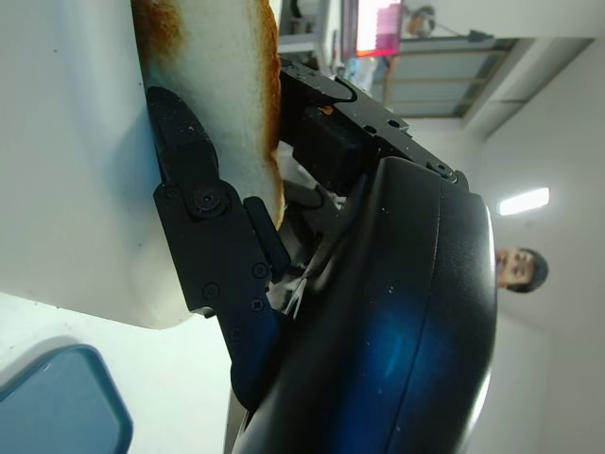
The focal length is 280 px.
which one is more distant the spot at pixel [575, 402] or the spot at pixel [194, 352]
Answer:
the spot at pixel [575, 402]
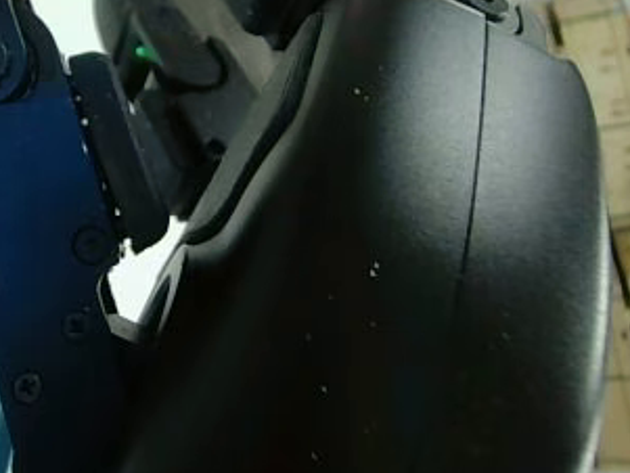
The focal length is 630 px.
which one is more distant the spot at pixel [515, 314] or the spot at pixel [597, 36]
Answer:
the spot at pixel [597, 36]
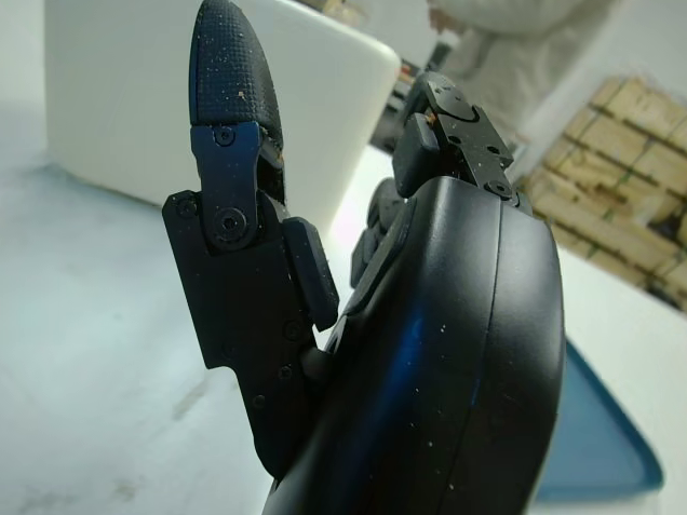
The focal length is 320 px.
which one is more distant the spot at pixel [86, 35] or the spot at pixel [686, 275]
Answer:
the spot at pixel [686, 275]
